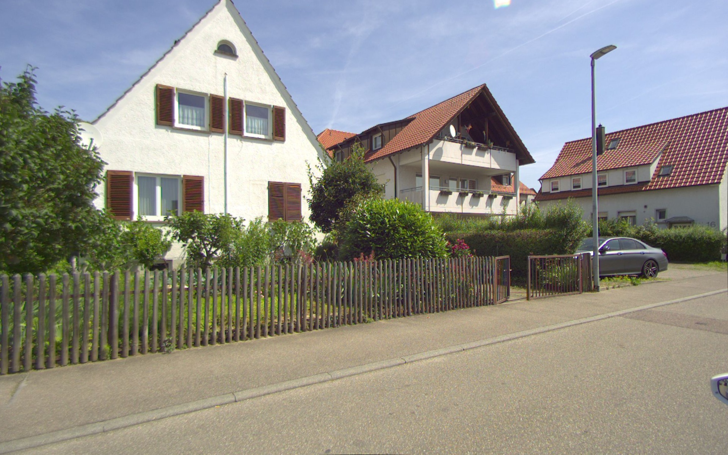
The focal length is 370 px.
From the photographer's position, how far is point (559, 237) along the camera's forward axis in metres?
11.1

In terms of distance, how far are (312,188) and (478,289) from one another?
619 centimetres

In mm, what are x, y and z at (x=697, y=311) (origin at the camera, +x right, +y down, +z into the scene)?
(6650, 1571, 7496)

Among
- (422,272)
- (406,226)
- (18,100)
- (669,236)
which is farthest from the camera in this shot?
(669,236)

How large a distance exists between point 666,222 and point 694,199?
1925mm

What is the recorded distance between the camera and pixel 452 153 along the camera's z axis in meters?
21.2

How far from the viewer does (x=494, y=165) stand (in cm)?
2309

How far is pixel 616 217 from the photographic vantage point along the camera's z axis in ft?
85.4

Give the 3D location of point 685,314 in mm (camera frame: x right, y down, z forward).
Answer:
(6206, 1570, 7262)

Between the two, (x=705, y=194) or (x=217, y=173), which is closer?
(x=217, y=173)

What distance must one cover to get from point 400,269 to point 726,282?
11.9 meters

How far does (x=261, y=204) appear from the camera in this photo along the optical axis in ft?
43.8

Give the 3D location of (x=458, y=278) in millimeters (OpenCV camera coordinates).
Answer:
(1883, 962, 7665)

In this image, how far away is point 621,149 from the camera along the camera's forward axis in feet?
91.0

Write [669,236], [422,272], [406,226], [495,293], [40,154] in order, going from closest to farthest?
[40,154] → [422,272] → [406,226] → [495,293] → [669,236]

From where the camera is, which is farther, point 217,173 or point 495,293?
point 217,173

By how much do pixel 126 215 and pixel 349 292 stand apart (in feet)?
26.9

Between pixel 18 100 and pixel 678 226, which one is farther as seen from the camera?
pixel 678 226

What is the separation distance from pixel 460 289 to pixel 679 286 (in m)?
7.75

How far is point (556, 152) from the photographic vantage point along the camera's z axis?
32.8 meters

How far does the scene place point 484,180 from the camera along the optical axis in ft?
85.4

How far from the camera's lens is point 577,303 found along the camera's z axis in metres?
8.05

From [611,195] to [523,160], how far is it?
7269 mm
